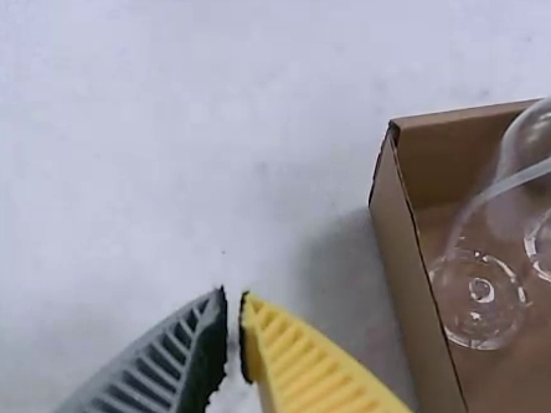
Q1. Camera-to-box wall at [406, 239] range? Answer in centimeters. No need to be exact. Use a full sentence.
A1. From where the picture was taken, the box wall at [406, 239] is about 17 cm away.

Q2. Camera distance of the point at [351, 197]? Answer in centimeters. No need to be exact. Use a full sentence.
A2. In this image, the depth of the point at [351, 197] is roughly 22 cm.

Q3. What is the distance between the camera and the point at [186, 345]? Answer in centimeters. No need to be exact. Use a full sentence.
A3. Seen from the camera, the point at [186, 345] lies at a depth of 11 cm.

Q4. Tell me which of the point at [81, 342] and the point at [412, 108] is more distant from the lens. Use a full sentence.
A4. In this photo, of the point at [81, 342] and the point at [412, 108], the more distant one is the point at [412, 108].

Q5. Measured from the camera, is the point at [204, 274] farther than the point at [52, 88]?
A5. No

